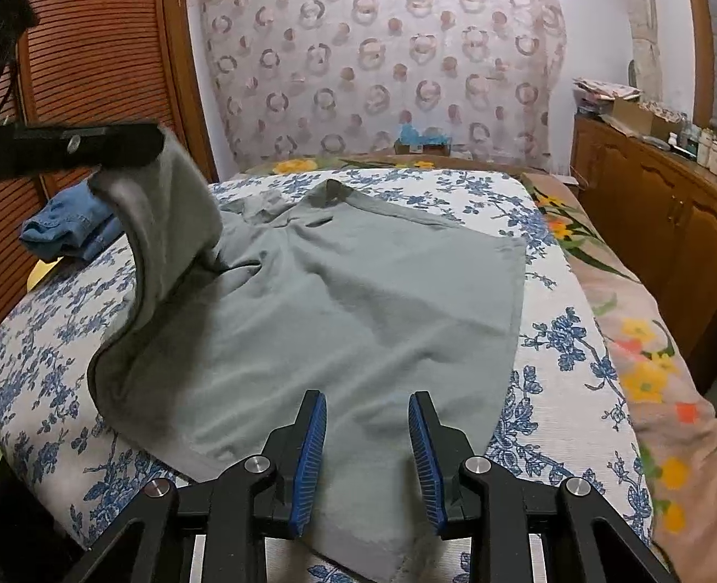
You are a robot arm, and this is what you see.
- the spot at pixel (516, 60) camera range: 1.54 m
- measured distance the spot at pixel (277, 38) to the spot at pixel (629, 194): 2.12 m
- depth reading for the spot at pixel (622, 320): 0.48 m
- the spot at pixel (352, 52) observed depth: 1.71 m
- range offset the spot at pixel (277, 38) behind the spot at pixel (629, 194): 0.53 m
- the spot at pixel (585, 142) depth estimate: 1.57 m
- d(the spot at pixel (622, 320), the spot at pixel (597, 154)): 1.49 m
